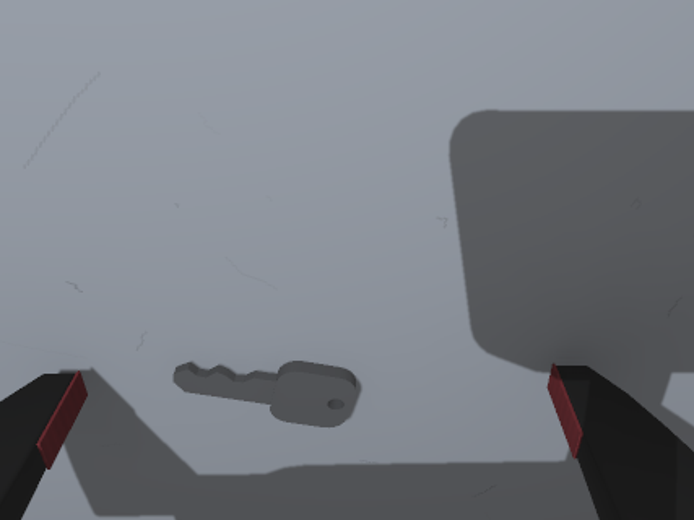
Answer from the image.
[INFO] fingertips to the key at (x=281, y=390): 0.9cm
